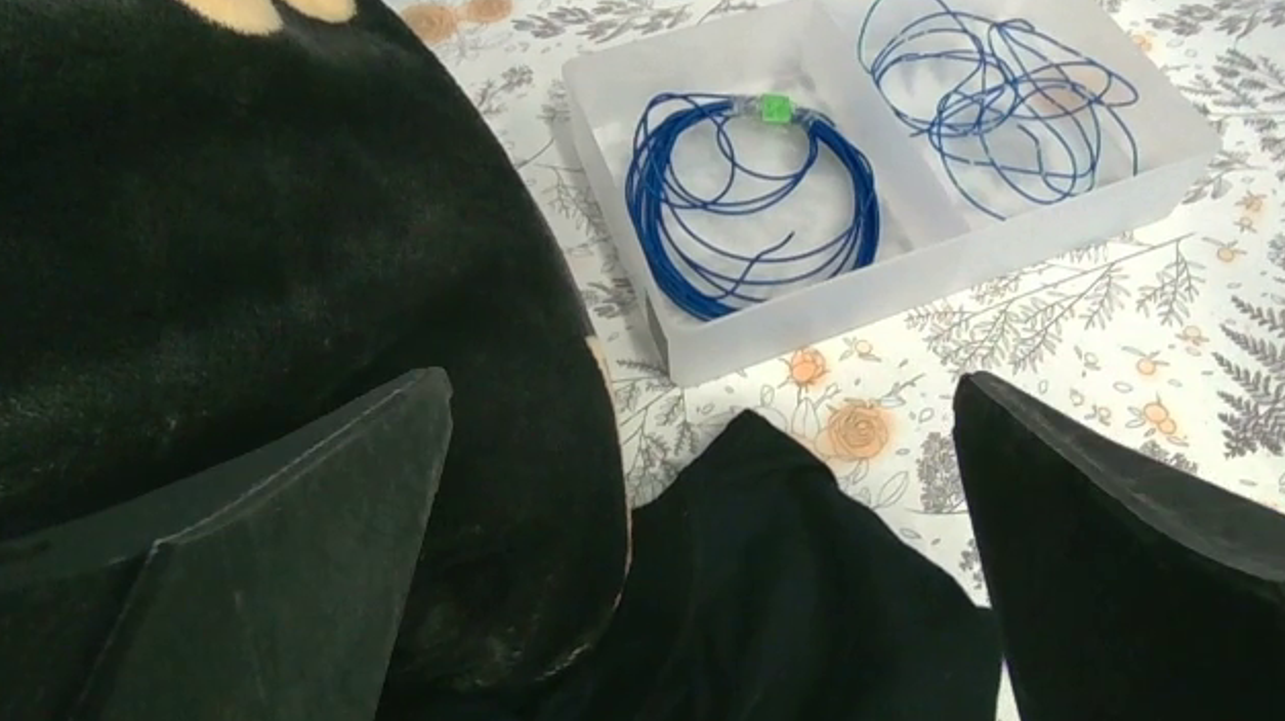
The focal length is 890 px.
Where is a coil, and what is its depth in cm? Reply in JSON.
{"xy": [751, 187], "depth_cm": 47.2}
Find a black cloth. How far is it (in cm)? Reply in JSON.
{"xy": [806, 599], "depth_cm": 34.2}
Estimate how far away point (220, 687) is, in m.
0.081
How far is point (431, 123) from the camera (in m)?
0.279
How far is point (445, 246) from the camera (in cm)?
26.4
